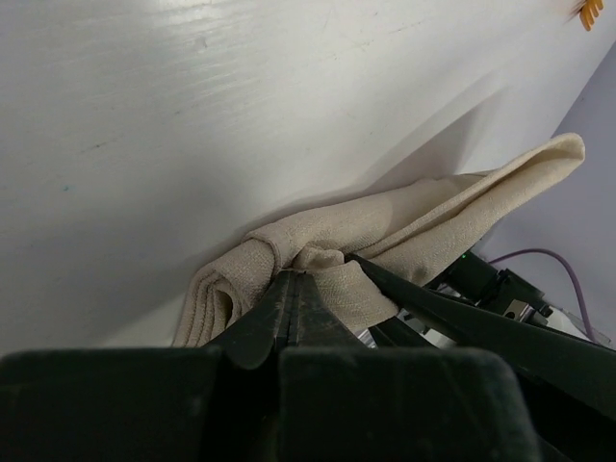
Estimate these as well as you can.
| point (551,342) camera depth (cm) | 13 |
| point (485,126) range from camera (cm) | 29 |
| point (507,238) camera range (cm) | 82 |
